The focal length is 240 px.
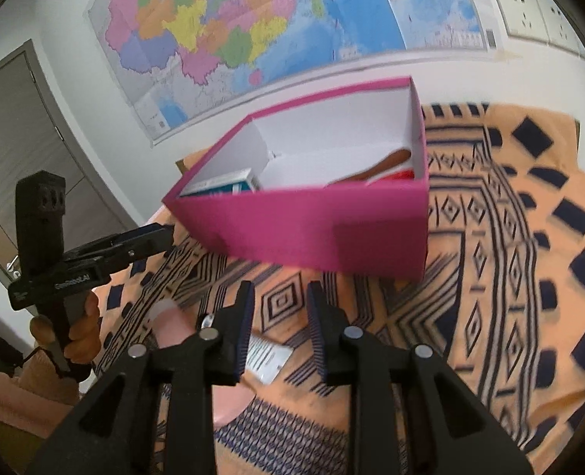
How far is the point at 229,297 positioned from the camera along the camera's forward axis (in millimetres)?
257

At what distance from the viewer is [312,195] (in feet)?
0.51

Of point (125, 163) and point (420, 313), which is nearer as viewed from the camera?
point (420, 313)

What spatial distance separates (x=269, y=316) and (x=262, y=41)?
425 mm

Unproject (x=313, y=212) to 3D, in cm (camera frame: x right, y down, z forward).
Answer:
(1.5, -1.8, 16.9)

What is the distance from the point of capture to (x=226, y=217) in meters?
0.23

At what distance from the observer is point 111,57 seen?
415 millimetres

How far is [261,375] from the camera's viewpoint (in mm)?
173

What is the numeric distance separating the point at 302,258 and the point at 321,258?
0.02 metres

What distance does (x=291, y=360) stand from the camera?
0.18 meters

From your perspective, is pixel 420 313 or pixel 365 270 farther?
pixel 365 270

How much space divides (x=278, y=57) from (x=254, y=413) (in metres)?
0.48

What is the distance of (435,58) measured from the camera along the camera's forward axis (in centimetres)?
22.1

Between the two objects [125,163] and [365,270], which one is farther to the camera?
[125,163]

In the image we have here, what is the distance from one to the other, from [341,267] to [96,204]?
4.818ft

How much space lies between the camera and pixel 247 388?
16.9cm

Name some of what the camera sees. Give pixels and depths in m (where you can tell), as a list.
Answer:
- box (308,226): 0.184 m
- grey door (14,140)
- white printed packet (268,357): 0.179 m

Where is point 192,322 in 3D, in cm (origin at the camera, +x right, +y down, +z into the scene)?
(-11.5, 10.0, 24.9)
